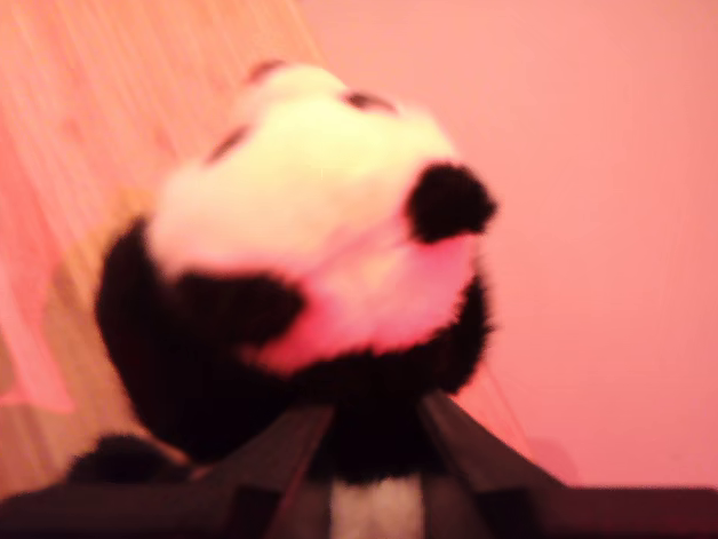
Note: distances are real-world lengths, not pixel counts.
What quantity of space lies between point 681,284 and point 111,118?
410 millimetres

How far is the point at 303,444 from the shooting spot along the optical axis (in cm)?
9.0

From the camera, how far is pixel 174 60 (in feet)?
0.98

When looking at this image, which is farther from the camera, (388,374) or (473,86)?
(473,86)

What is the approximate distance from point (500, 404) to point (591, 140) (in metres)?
0.23

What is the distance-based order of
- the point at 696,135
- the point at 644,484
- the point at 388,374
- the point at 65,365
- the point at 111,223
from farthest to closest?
the point at 644,484, the point at 696,135, the point at 111,223, the point at 65,365, the point at 388,374

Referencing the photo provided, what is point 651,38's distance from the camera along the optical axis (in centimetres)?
38.6

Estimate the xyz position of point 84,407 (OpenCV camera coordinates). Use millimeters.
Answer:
(-101, 51, 194)

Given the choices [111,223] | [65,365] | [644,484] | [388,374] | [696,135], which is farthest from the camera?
[644,484]

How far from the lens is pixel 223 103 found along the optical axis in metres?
0.31

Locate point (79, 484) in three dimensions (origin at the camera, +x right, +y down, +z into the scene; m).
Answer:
(-0.089, 0.069, 0.168)

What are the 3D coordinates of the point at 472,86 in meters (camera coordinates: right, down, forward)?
(0.105, -0.169, 0.480)

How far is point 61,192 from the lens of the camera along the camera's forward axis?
22.3 cm

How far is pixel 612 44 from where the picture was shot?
15.85 inches

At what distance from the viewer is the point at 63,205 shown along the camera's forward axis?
22.2cm

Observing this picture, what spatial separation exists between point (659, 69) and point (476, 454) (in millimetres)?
405

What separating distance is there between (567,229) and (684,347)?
130 millimetres

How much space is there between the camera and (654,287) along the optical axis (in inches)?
16.47

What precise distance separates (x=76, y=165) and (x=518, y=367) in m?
0.42

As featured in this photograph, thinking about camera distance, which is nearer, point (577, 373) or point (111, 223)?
point (111, 223)

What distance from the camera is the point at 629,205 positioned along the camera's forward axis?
0.42 m

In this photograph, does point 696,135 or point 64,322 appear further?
point 696,135

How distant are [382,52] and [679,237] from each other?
1.064ft
